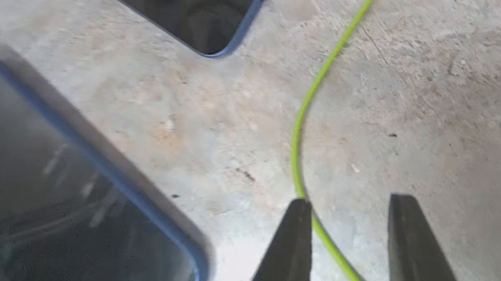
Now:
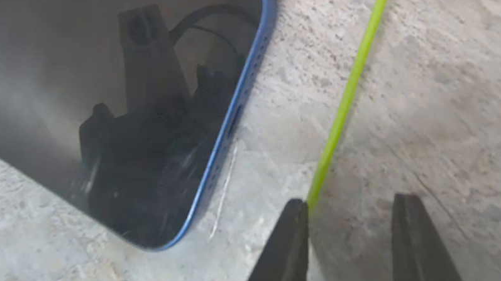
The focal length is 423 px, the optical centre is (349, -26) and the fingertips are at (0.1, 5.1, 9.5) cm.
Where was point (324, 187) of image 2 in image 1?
[312, 33]
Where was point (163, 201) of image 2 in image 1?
[221, 28]
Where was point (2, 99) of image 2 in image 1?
out of view
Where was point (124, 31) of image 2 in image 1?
out of view
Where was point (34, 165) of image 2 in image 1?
[141, 6]
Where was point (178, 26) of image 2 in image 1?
out of view
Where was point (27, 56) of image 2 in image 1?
out of view
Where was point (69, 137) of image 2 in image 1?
out of view
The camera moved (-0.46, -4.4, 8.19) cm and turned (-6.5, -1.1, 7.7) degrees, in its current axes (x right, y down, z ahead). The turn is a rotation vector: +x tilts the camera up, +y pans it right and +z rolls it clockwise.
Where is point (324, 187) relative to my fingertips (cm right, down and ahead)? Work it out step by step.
In image 1: (312, 33)
Lens distortion: small
With the camera's turn undone = (312, 33) rotated by (6.5, 1.1, -7.7) degrees = (325, -11)
Disparity in y = -11 - 187 = -198 px
Pixels from centre = -11 - (-26) = 15 px
Depth = (focal length * move down - pixels from centre * move ahead) / disparity = (423 * (-4.4) - 15 * 8.19) / (-198) = (-1861.2 - 122.85) / (-198) = -1984.05 / (-198) = 10.0 cm
Right of the camera: about -0.6 cm
Down from the camera: about 4.7 cm
From the fingertips = (right, down, depth) - fingertips = (-0.6, 4.7, 10.0) - (0.1, 5.1, 9.5) = (-0.7, -0.4, 0.5) cm
Would the fingertips close on that exact spot? maybe
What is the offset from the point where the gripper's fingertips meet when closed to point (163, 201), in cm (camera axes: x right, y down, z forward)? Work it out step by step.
In image 1: (221, 28)
Lens distortion: small
With the camera's turn undone = (221, 28) rotated by (6.5, 1.1, -7.7) degrees = (236, -4)
Disparity in y = -4 - 201 = -205 px
Pixels from centre = -4 - (-26) = 22 px
Depth = (focal length * move down - pixels from centre * move ahead) / disparity = (423 * (-4.4) - 22 * 8.19) / (-205) = (-1861.2 - 180.18) / (-205) = -2041.38 / (-205) = 10.0 cm
Right of the camera: about -4.4 cm
Down from the camera: about 4.9 cm
From the fingertips = (right, down, depth) - fingertips = (-4.4, 4.9, 10.0) - (0.1, 5.1, 9.5) = (-4.5, -0.2, 0.5) cm
Would the fingertips close on that exact spot? maybe
